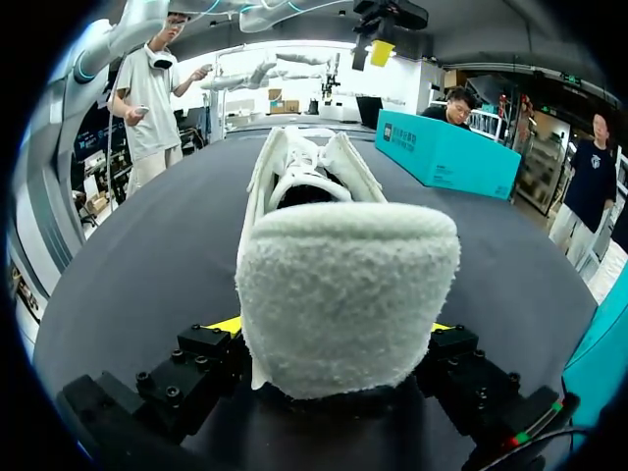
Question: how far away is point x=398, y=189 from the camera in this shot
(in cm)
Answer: 34.3 cm

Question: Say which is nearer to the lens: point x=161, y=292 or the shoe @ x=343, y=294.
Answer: The shoe @ x=343, y=294

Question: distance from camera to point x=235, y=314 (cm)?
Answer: 13.4 cm

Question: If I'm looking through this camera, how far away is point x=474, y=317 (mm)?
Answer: 138 mm

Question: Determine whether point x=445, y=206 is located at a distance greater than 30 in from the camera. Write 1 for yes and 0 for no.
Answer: 0

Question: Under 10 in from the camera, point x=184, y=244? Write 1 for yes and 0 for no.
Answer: 1

